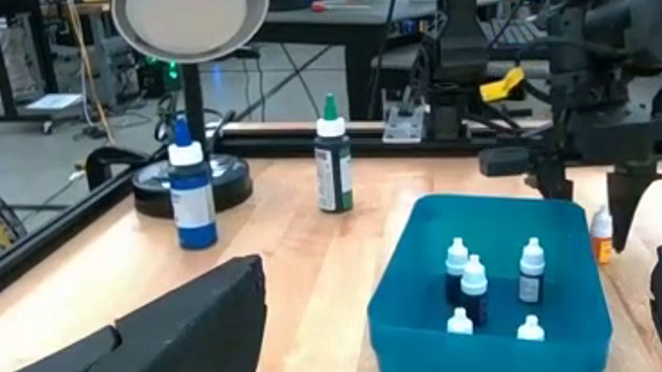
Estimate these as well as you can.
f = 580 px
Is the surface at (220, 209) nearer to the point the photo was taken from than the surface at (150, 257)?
no

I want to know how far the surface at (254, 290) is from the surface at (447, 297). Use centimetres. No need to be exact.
35

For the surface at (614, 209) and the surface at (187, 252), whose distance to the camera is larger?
surface at (187, 252)

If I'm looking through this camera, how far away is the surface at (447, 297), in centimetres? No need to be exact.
43

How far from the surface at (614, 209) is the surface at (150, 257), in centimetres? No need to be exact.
41

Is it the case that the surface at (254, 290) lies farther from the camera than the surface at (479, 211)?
no

